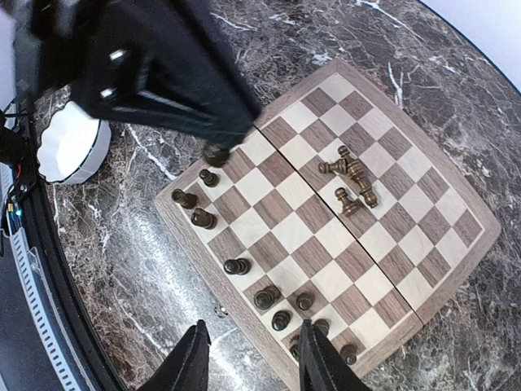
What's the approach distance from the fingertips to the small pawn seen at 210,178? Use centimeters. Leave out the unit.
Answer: 20.1
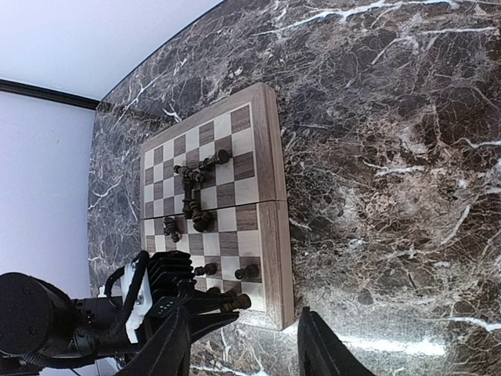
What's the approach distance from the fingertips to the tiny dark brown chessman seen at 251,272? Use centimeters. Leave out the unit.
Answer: 14.9
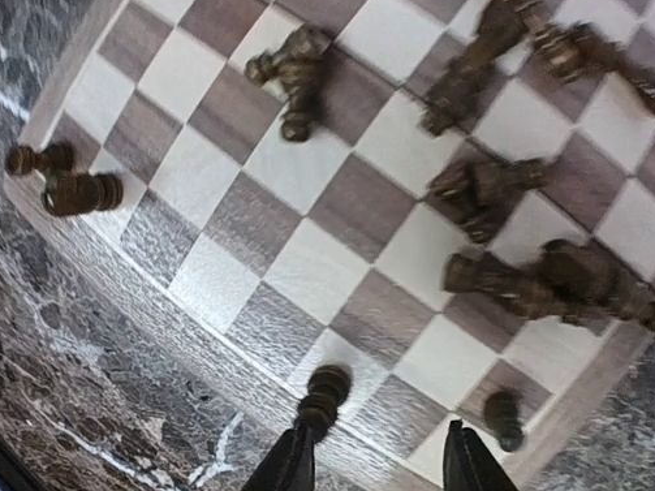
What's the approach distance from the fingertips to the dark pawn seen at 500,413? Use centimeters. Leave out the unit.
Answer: 4.5
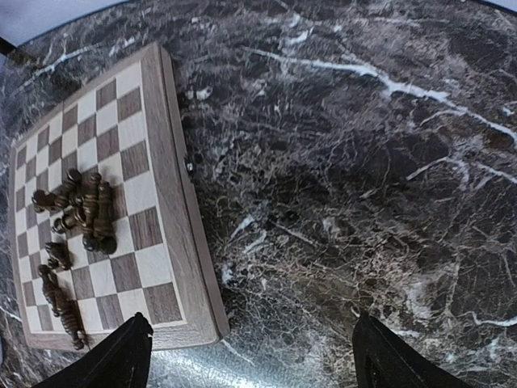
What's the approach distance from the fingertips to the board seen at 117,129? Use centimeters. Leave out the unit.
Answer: 18.0
